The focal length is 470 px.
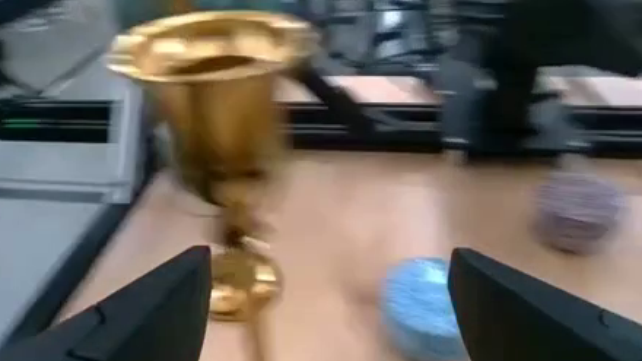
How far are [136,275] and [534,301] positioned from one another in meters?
0.344

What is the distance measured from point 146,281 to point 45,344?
2.3cm

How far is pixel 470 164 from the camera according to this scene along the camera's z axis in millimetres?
473

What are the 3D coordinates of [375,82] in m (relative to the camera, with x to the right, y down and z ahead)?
(0.072, -0.129, 0.636)

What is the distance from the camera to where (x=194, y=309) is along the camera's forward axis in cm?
9.1

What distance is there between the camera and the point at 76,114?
56.4 cm

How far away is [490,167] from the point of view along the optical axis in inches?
18.41

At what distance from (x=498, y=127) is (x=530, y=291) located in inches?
16.48

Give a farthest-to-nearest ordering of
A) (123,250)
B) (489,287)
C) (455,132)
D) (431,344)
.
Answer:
(455,132) > (123,250) > (431,344) > (489,287)

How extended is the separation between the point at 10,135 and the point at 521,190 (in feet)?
1.868

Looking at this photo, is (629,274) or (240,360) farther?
(629,274)

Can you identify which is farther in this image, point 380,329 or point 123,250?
point 123,250

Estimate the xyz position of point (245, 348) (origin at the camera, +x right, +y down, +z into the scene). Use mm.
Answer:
(-50, 111, 307)

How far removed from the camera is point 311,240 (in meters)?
0.392

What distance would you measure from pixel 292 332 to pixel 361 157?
0.224 metres

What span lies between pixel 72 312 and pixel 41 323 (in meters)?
0.021

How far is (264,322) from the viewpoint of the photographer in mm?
325

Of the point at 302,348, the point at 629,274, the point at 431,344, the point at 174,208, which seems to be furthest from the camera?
the point at 174,208

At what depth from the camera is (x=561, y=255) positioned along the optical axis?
37.0 cm

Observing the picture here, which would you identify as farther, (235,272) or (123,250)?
(123,250)

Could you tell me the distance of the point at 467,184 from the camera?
44.8 centimetres

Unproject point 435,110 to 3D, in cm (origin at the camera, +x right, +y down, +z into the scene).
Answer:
(12.4, -7.6, 52.4)

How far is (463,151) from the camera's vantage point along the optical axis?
0.481 meters
